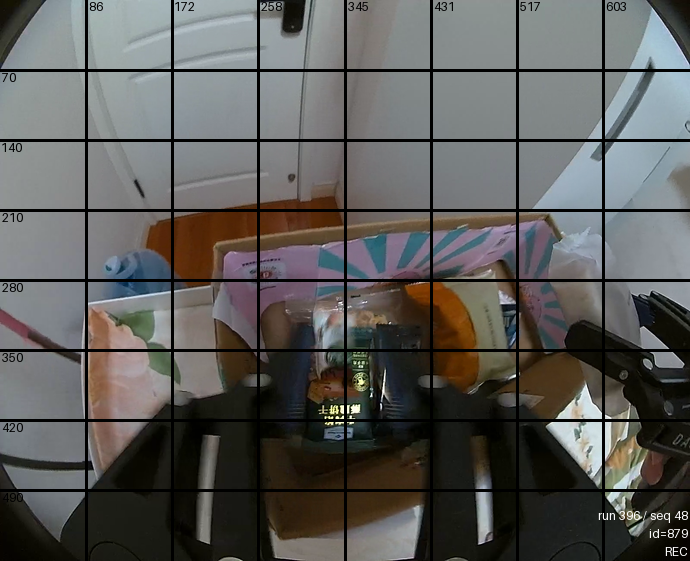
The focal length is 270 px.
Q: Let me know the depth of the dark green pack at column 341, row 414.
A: 15.9 centimeters.
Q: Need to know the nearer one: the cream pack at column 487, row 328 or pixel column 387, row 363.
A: Pixel column 387, row 363.
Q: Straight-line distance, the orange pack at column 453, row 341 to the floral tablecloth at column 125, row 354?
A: 30.8 centimeters.
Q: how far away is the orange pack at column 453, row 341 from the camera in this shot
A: 20.1 centimeters.
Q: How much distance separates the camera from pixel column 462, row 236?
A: 19.8 centimeters.
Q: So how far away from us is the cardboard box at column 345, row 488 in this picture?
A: 12.9 centimeters.
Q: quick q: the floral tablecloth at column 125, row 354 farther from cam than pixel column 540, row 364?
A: No.
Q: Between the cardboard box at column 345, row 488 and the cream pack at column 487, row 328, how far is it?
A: 16.9 centimeters.
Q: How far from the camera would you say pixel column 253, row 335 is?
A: 17.1 centimeters.
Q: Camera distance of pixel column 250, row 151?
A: 95.3 centimeters.
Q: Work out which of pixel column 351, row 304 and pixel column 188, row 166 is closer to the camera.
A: Pixel column 351, row 304.
